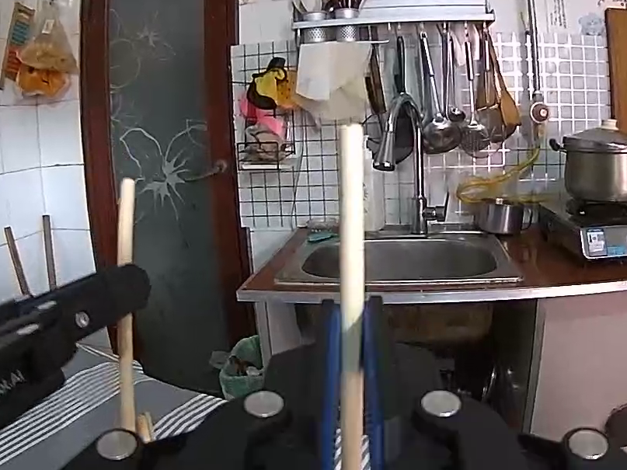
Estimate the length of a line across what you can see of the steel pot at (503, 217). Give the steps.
Real span ≈ 17.4 cm
Opposite edges: (472, 209), (529, 223)
Span in the image = √((529 − 472)² + (223 − 209)²) = 59 px
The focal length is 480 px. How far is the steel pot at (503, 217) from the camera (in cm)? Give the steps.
Depth = focal length × real span ÷ span in the image = 480 × 17.4 ÷ 59 = 141.6 cm
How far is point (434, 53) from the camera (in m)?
1.353
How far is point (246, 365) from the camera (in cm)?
139.8
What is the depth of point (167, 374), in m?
1.692
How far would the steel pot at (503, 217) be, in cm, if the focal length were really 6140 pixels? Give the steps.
Depth = focal length × real span ÷ span in the image = 6140 × 17.4 ÷ 59 = 1810.8 cm
